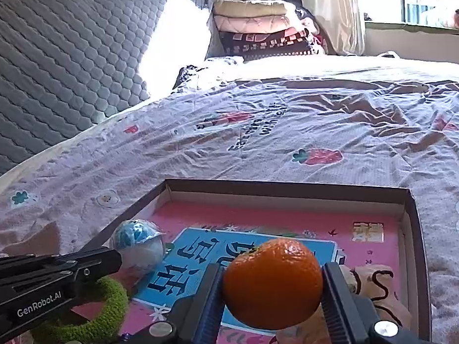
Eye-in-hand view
The shallow dark-rimmed cardboard box at (x=420, y=257) would linger in the frame longest under a pan in which direction, right or left?
Right
If this photo were flipped top-to-bottom, on which side would the shallow dark-rimmed cardboard box at (x=420, y=257) appear, right or left?
Right
